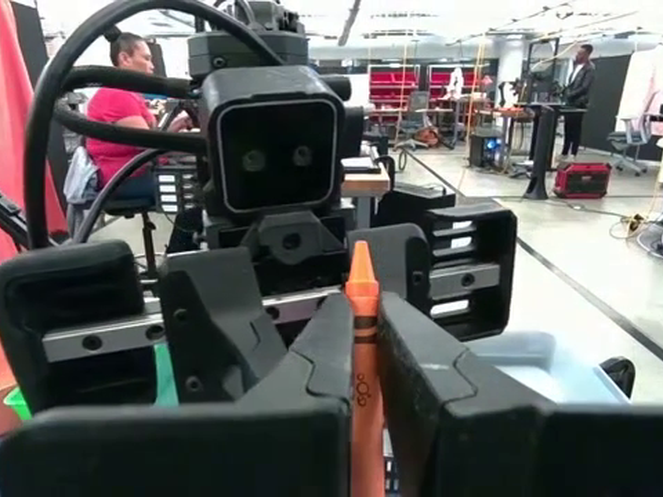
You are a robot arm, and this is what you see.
(1) So how far away from us is the surface at x=521, y=127 in this picture?
Solution: 17.0 feet
(2) Give an estimate of the distance between the surface at x=575, y=334 and the surface at x=11, y=398.
Solution: 8.0 feet
(3) How far from the camera would you say the surface at x=468, y=21 is?
Solution: 15.7 feet
(4) Compare the surface at x=619, y=264 with the surface at x=575, y=334: which one is closer to the camera?
Solution: the surface at x=575, y=334
